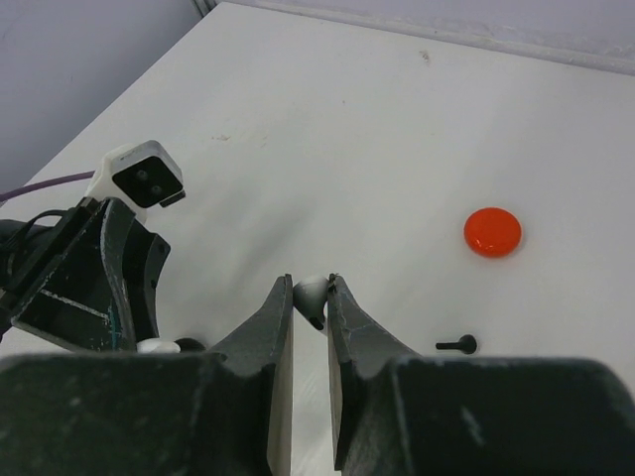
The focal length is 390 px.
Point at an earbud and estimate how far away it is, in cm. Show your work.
Position in the image: (312, 290)
Opposite edges: (308, 320), (311, 277)
Size in the image = sqrt((311 - 308)^2 + (320 - 277)^2) = 43 px
Actual size: about 1.6 cm
Distance from the camera = focal length * actual size / size in the image = 390 * 1.6 / 43 = 14.5 cm
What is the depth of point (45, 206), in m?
0.565
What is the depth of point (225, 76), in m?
0.607
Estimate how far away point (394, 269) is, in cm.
37.6
